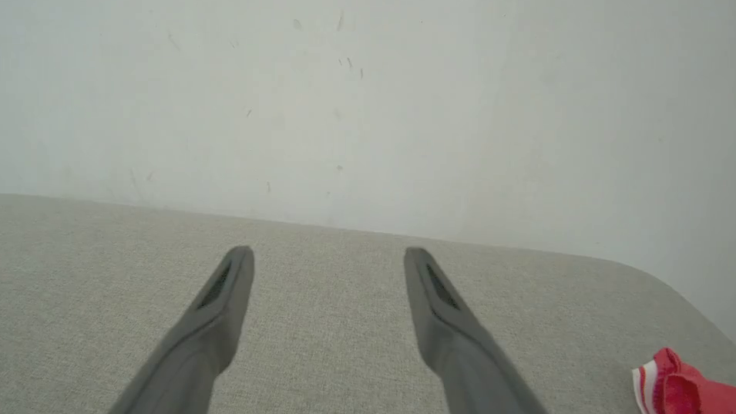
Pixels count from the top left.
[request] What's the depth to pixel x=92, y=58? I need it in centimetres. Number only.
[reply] 58.5
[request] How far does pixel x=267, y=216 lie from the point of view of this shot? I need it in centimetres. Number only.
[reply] 68.6
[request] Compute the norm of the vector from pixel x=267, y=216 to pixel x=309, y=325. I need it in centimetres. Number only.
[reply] 40.5
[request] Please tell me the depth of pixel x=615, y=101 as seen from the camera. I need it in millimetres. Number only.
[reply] 557
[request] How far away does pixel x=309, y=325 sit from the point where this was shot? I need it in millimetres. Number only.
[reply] 315
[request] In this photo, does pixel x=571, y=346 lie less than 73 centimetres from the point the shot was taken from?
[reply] Yes.
